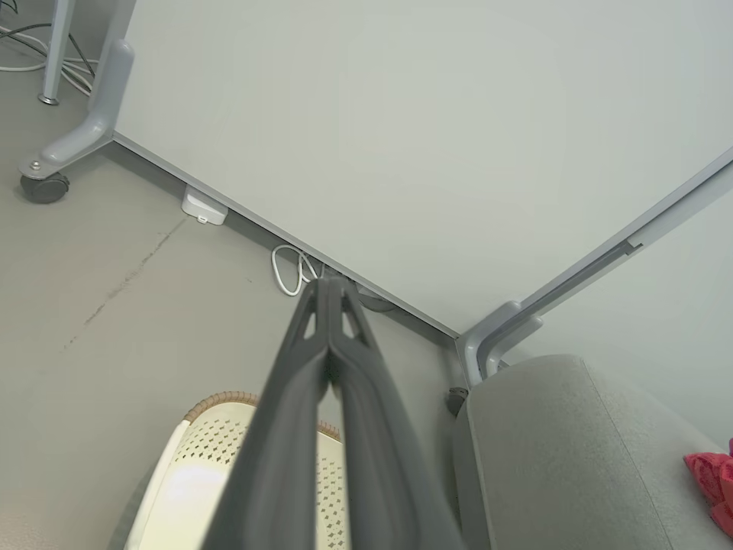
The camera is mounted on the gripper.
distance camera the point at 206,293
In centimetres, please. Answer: 66.3 cm
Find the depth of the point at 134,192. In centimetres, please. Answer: 70.2 cm
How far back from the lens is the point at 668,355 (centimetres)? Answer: 98.9 cm
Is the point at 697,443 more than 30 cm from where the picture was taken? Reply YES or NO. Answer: YES
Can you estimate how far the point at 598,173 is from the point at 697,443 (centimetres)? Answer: 47.7 cm
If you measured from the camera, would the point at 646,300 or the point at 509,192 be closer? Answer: The point at 509,192
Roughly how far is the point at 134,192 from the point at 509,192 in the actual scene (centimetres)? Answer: 73.8 cm
